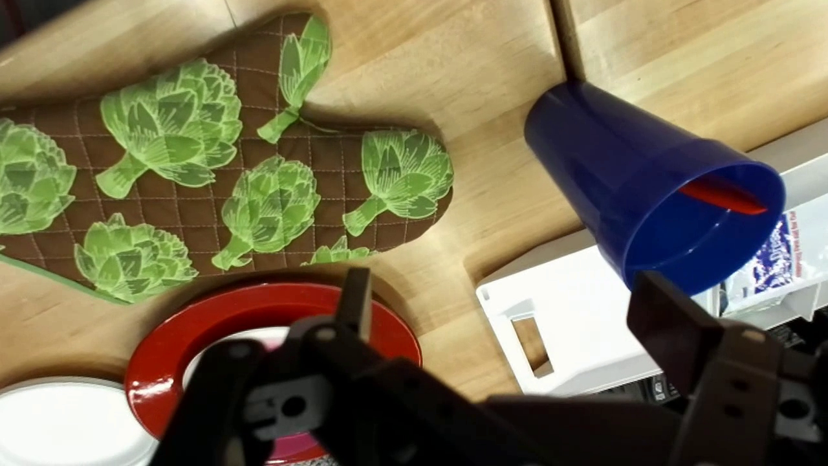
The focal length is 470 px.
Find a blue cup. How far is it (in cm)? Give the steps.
Pixel: (638, 175)
Opposite edges: (610, 265), (673, 125)
Span in the image = sqrt((673 - 610)**2 + (265 - 125)**2) = 154 px
Real span ~ 8.4 cm
Distance from the camera = focal length * real span / span in the image = 470 * 8.4 / 154 = 25.6 cm
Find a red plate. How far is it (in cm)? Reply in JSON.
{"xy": [158, 362], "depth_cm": 38.7}
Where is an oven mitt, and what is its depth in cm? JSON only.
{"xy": [259, 168], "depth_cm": 29.7}
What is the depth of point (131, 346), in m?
0.40
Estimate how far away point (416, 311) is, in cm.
44.5
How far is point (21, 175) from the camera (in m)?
0.27
